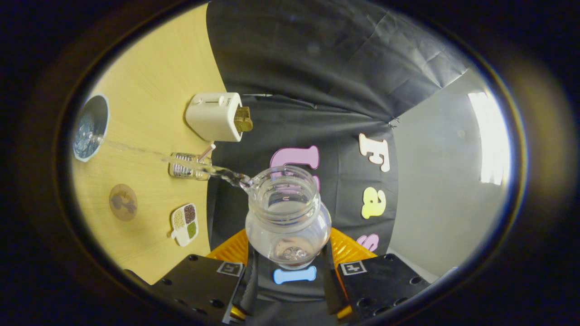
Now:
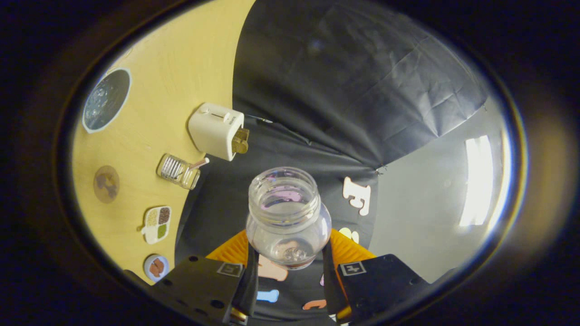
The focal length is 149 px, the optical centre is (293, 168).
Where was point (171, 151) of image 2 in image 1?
[177, 148]
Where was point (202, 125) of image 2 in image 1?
[199, 115]
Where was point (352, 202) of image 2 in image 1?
[372, 158]
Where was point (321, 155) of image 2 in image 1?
[329, 118]
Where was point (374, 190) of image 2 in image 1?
[391, 144]
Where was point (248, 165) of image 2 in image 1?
[258, 141]
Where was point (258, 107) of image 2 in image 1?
[252, 85]
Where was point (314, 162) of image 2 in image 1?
[324, 125]
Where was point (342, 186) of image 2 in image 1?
[358, 143]
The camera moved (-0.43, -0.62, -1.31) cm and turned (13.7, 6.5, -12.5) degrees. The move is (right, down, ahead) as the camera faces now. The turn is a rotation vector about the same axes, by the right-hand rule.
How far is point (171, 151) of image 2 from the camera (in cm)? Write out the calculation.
Match in image 1: (177, 148)
Lens distortion: too large to triangulate
Estimated depth ≈ 34.3 cm
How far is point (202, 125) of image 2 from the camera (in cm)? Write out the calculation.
Match in image 1: (199, 115)
Lens distortion: too large to triangulate
Estimated depth ≈ 38.9 cm
